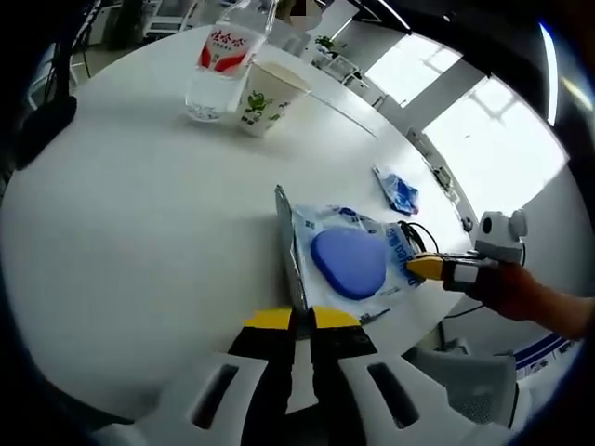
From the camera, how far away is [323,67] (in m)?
2.49

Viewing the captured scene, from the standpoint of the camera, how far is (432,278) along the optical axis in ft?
0.65

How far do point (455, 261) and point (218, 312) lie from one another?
25.2 cm

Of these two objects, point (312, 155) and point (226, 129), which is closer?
point (226, 129)

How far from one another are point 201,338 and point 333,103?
1.996 feet

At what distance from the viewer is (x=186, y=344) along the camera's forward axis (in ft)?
0.28

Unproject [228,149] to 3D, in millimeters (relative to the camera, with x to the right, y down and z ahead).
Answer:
(-78, -75, 183)

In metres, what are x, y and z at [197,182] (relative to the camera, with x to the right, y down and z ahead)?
(-0.088, -0.033, 0.145)

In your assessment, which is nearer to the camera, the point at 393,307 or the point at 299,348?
the point at 299,348

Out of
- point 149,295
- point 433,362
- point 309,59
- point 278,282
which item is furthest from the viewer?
point 309,59

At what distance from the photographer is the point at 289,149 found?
9.60 inches

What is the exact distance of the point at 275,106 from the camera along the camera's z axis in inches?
7.10

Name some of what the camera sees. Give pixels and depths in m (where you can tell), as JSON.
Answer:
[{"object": "coiled black cable", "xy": [418, 243]}, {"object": "blue packet", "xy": [398, 189], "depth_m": 0.380}, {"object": "white round table", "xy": [139, 214], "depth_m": 0.104}, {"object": "paper cup", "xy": [265, 98], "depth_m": 0.170}, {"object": "water bottle", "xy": [223, 65]}]

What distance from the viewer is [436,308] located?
28.8cm

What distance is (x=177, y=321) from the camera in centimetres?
9.0

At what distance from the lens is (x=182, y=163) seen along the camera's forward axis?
0.14 metres

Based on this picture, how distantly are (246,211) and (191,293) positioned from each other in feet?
0.27

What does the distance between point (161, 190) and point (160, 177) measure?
0.047 ft
